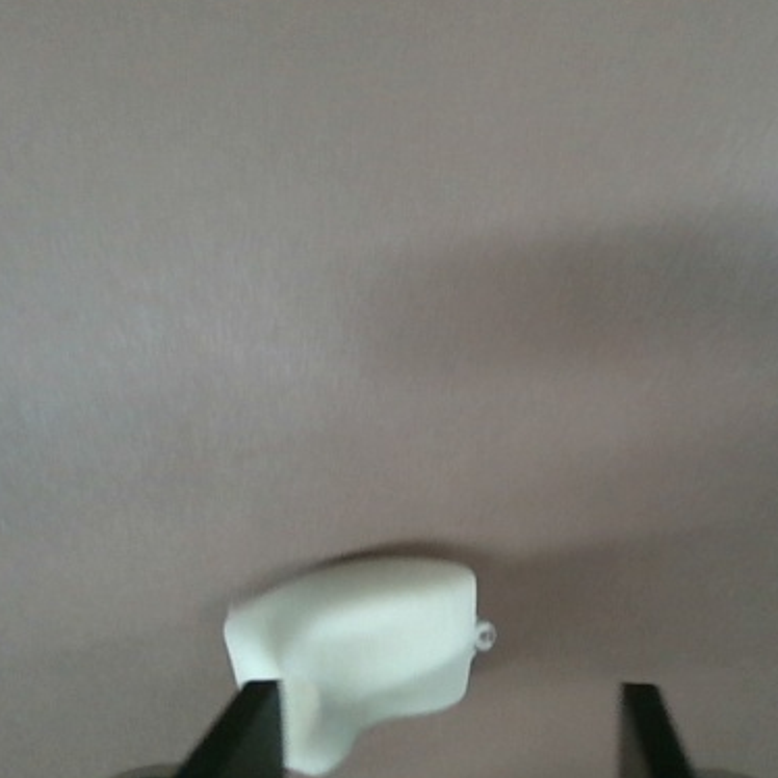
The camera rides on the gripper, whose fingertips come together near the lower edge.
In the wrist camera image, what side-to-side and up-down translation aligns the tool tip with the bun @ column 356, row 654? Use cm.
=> Left by 2.2 centimetres; up by 1.3 centimetres
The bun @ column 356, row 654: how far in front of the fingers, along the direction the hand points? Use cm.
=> 1.9 centimetres
